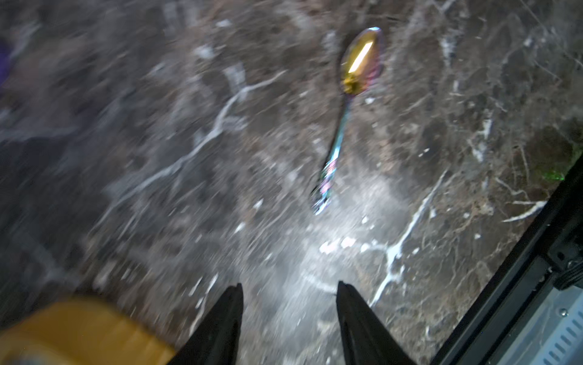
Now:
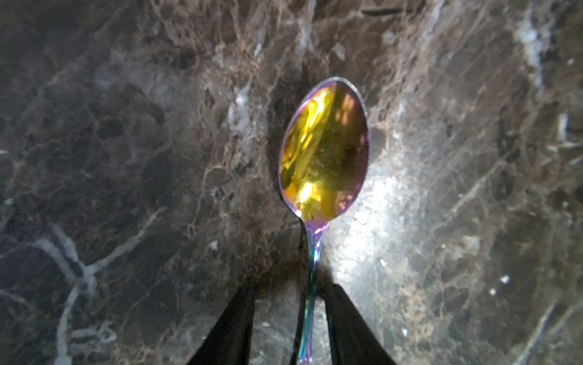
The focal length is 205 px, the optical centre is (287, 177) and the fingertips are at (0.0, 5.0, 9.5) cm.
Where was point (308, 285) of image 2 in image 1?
[339, 126]
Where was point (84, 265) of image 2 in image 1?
[244, 85]
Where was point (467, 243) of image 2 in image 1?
[412, 127]
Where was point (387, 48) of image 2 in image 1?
[391, 33]
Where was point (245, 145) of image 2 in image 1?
[327, 54]
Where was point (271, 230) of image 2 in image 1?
[329, 95]
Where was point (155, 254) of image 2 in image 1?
[276, 90]
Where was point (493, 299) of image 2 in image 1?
[420, 159]
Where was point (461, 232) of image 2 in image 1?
[410, 120]
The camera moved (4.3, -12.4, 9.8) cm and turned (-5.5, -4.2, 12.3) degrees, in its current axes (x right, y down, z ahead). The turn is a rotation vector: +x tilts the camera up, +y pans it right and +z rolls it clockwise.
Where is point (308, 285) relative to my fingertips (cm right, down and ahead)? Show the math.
In image 1: (339, 126)
Lens distortion: small
Without the rotation = (339, 126) rotated by (5.5, 4.2, -12.3) degrees = (342, 91)
Shift in y = 91 − 285 = -194 px
Pixels from centre = 91 − 177 = -86 px
Depth = (focal length × move down − pixels from centre × move ahead) / shift = (205 × (-12.4) − (-86) × 9.8) / (-194) = (-2542 − (-842.8)) / (-194) = -1699.2 / (-194) = 8.8 cm
Right of the camera ≈ 0.9 cm
Down from the camera ≈ 4.3 cm
From the fingertips = (right, down, depth) − fingertips = (0.9, 4.3, 8.8) − (0.0, 5.0, 9.5) = (0.9, -0.7, -0.7) cm
If I closed now, would that point be between the fingertips? yes
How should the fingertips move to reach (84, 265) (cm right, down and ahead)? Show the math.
In image 1: (244, 85)
Lens distortion: small, but non-square pixels can throw off triangulation
Depth ≈ 8.8 cm
Right of the camera ≈ -8.8 cm
Down from the camera ≈ 3.6 cm
From the fingertips = (right, down, depth) − fingertips = (-8.8, 3.6, 8.8) − (0.0, 5.0, 9.5) = (-8.8, -1.4, -0.7) cm
If I closed now, would that point be between the fingertips? no
